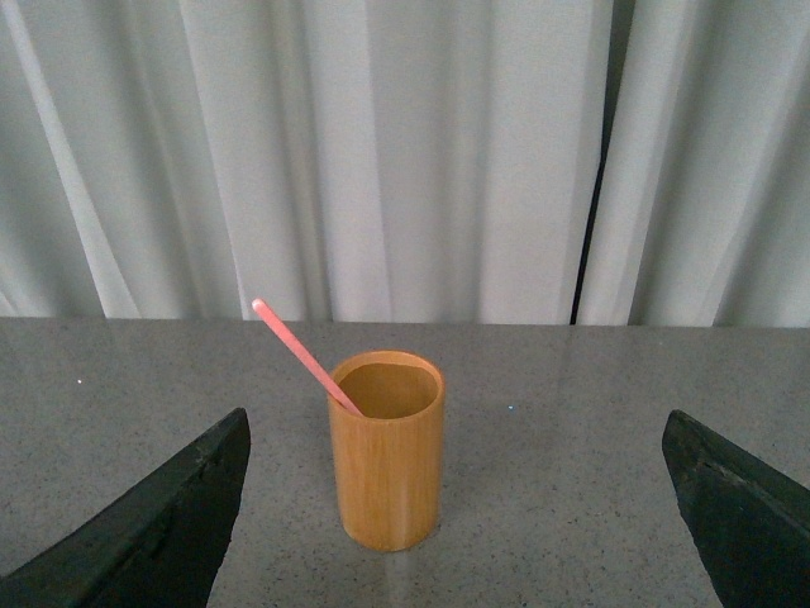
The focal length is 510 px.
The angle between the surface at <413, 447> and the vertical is 0 degrees.
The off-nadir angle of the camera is 61 degrees.
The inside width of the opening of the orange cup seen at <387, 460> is 75 mm.
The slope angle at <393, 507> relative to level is 89 degrees.
